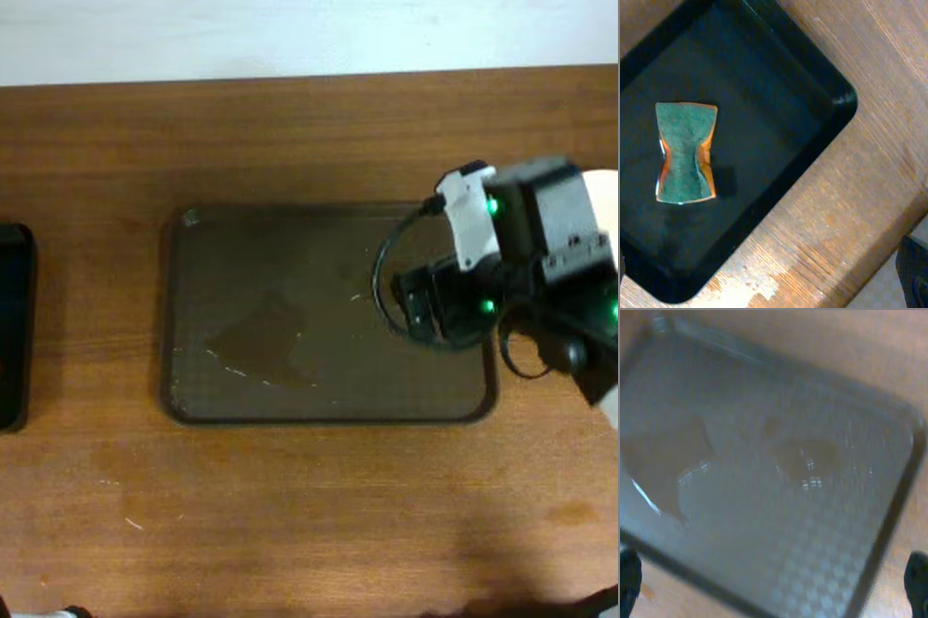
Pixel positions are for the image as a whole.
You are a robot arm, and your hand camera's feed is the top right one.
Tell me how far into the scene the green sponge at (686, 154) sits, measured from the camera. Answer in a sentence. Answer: The green sponge at (686, 154) lies at roughly 25 centimeters from the camera.
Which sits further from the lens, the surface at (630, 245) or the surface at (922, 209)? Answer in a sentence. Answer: Between the surface at (922, 209) and the surface at (630, 245), the greater distance from the camera belongs to the surface at (922, 209).
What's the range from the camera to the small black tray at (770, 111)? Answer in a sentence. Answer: The camera is separated from the small black tray at (770, 111) by 30 centimeters.
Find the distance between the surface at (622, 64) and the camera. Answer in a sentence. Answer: The z-distance from the camera to the surface at (622, 64) is 24 centimeters.
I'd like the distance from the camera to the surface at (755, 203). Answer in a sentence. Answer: The camera sees the surface at (755, 203) at a depth of 30 centimeters.
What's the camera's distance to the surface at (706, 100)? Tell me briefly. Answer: The surface at (706, 100) sits 28 centimeters from the camera.
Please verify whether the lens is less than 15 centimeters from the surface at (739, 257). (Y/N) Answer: N
